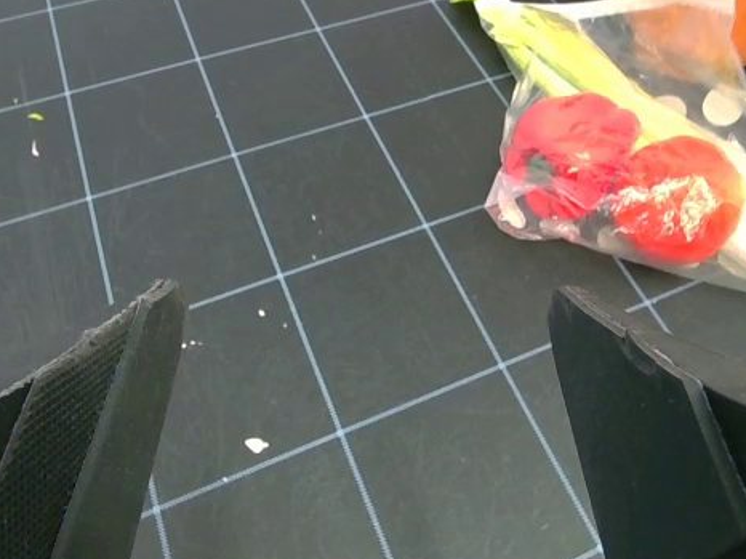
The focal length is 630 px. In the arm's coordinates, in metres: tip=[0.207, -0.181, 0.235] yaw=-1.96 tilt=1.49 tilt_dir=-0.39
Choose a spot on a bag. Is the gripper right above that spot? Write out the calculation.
Bag: at (636, 144)
Spot straight below the gripper: (357, 505)
Error right in the image ≈ 0.172 m
Error up in the image ≈ 0.197 m
Image right, in the arm's axes = (cos(yaw), sin(yaw)) = (cos(-1.96), sin(-1.96)) = (-0.379, -0.925)
Image up, in the arm's axes = (-sin(yaw), cos(yaw)) = (0.925, -0.379)
Move = error right × image right + error up × image up = 0.172 × (-0.379, -0.925) + 0.197 × (0.925, -0.379) = (0.117, -0.234) m
Goal = tip + move = (0.207, -0.181) + (0.117, -0.234) = (0.324, -0.415) m
Distance to move = √(0.117² + (-0.234)²) = 0.262 m
Lined up (within 0.02 m)? 0.262 ≥ 0.02, so no
